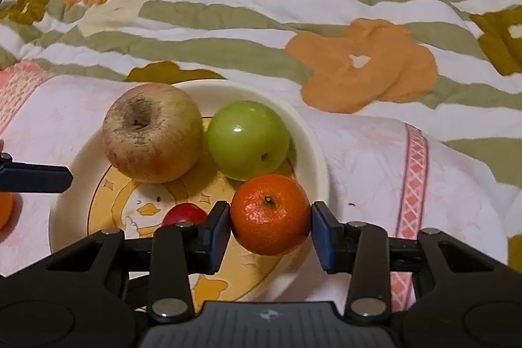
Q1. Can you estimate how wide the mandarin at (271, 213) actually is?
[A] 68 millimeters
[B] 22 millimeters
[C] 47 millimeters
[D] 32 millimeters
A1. D

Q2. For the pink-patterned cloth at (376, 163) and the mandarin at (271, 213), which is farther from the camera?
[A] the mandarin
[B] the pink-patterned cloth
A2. B

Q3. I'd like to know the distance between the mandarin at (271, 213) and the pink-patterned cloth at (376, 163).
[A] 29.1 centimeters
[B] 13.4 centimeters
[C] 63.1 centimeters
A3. B

